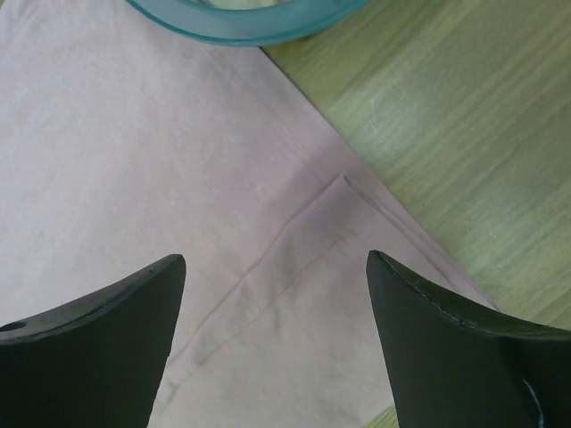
- the shirt at 308,178 observed depth (mm): 207
- more remote of the spot at 479,255 and the spot at 449,358: spot at 479,255
- 3D distance between the spot at 449,358 and the shirt at 308,178 (mm): 143
- the spot at 281,349 depth (from camera) (mm): 223
- shallower of the spot at 144,128 and the spot at 539,79: spot at 539,79
